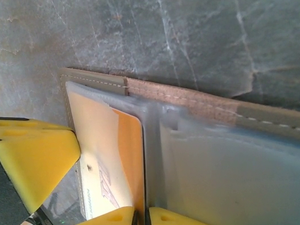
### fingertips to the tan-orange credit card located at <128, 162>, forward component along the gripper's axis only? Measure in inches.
0.3 in

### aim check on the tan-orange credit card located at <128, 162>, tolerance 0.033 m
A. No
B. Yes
B

